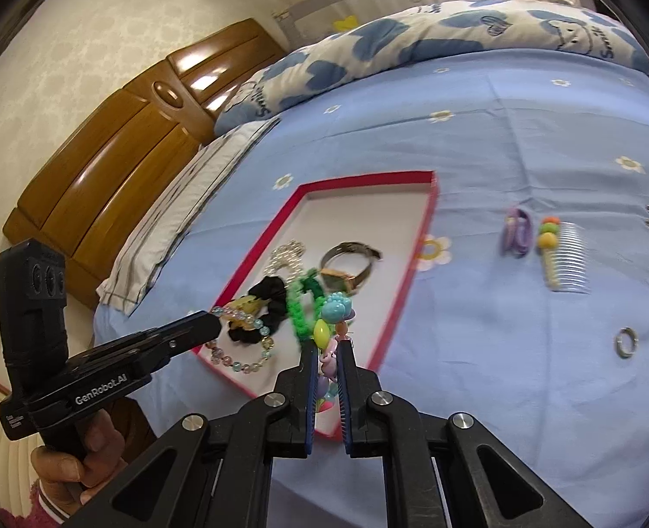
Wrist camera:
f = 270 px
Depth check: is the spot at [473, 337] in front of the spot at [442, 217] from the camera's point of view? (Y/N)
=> Y.
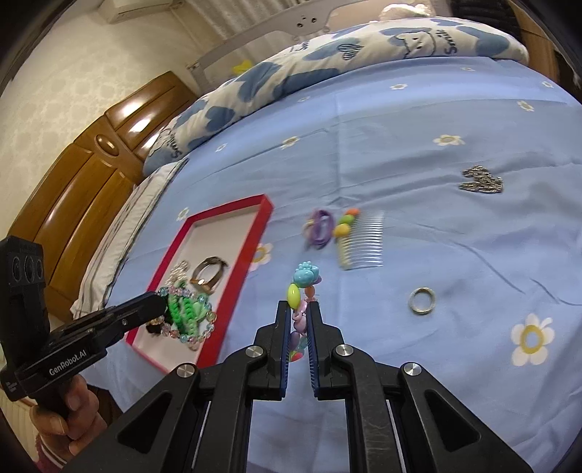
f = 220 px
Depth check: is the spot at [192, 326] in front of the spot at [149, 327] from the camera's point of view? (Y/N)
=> Y.
